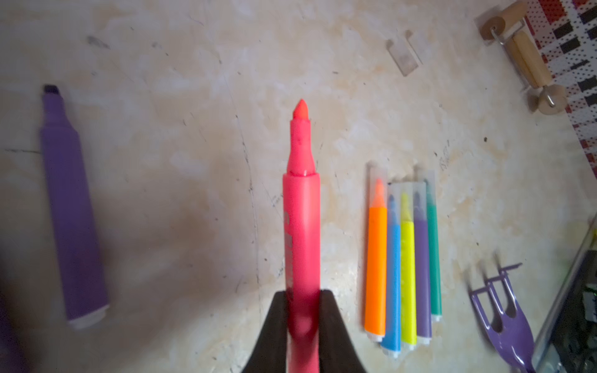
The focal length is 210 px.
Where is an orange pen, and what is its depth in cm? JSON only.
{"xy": [378, 174], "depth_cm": 20.2}
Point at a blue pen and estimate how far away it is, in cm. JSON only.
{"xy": [390, 342], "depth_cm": 16.3}
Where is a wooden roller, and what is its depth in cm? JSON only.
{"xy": [508, 13], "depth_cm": 31.7}
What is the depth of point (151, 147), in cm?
13.6
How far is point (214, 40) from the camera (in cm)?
16.4
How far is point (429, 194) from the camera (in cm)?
21.0
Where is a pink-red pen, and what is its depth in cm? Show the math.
Pixel: (301, 184)
Edge pixels: (285, 236), (320, 236)
Size in the image = 320 − 285 = 35 px
True size ≈ 1.4 cm
Depth = focal length × true size ÷ size in the image = 210 × 1.4 ÷ 35 = 8.4 cm
